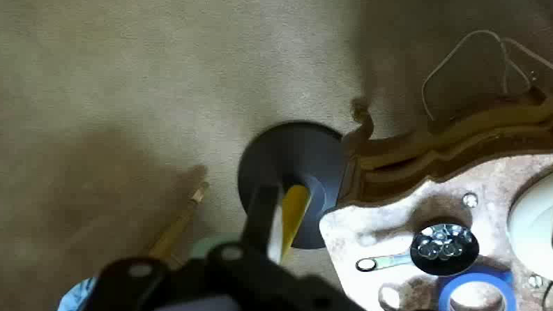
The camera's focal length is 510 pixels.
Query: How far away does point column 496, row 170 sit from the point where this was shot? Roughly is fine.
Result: I'd estimate 650 millimeters.
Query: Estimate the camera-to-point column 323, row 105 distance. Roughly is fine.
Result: Somewhere near 1207 millimeters.
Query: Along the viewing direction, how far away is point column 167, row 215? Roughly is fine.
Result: Maybe 1422 millimeters.
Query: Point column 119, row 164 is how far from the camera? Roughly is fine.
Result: Point column 119, row 164 sits about 1396 millimeters away.
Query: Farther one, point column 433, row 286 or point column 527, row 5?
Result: It's point column 527, row 5.
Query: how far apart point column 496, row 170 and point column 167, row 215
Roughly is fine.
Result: It's about 979 millimeters.
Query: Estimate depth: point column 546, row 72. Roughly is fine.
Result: Somewhere near 1060 millimeters.
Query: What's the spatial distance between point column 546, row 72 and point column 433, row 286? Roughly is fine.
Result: They're about 611 millimeters apart.
